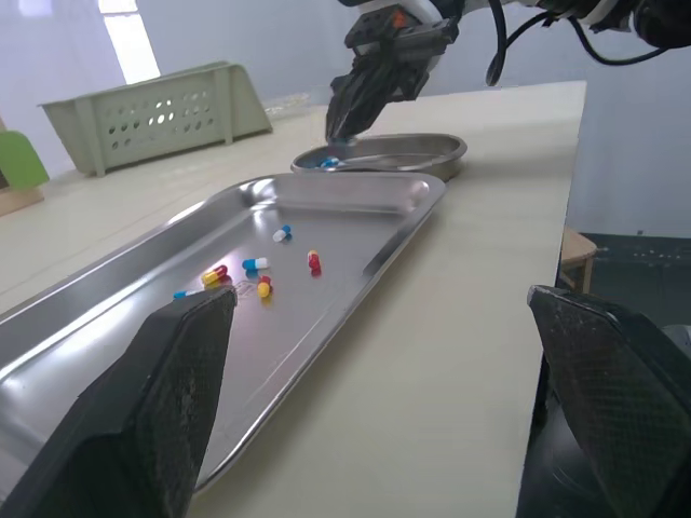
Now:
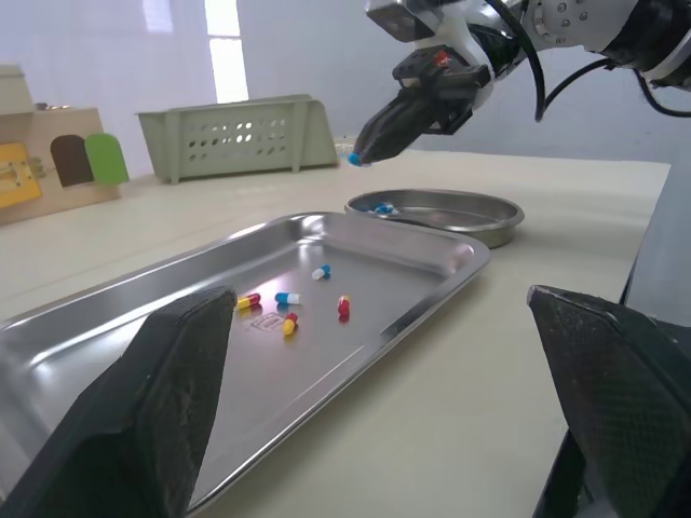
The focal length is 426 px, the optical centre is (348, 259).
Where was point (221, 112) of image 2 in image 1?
[136, 92]
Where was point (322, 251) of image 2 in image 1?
[277, 214]
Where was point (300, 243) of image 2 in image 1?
[254, 210]
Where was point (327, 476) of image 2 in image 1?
[339, 413]
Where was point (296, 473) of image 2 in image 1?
[308, 417]
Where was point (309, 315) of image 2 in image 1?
[280, 276]
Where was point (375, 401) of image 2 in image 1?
[366, 339]
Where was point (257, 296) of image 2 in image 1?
[223, 268]
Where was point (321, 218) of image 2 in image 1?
[270, 182]
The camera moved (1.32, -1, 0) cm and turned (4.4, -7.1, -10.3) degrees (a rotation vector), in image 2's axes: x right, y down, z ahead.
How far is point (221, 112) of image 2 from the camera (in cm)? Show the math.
Same point in image 1: (136, 92)
Lens distortion: small
Corrected for the turn = (136, 92) rotated by (-4.4, 7.1, 10.3) degrees = (230, 108)
Shift in x = 230 - 221 = 9 px, too small to triangulate
Depth ≈ 66.0 cm
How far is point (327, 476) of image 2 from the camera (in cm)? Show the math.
Same point in image 1: (339, 413)
Lens distortion: small
Corrected for the turn = (339, 413) rotated by (-4.4, 7.1, 10.3) degrees = (361, 452)
Shift in x = 361 - 327 = 34 px
Pixels from centre = 361 - 348 = 13 px
Depth = (focal length × move right - pixels from centre × move ahead) / shift = (426 × 1.32 - 13 × 0) / 34 = (562.32 - 0) / 34 = 562.32 / 34 = 16.5 cm
